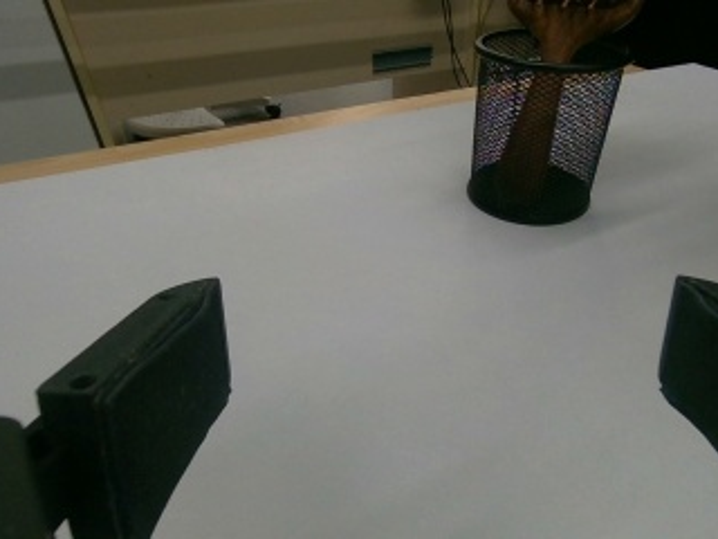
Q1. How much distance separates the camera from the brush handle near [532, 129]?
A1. ~10.5 in

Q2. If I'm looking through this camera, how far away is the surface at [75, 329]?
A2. ~9.4 in

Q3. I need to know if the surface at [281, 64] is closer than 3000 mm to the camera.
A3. Yes

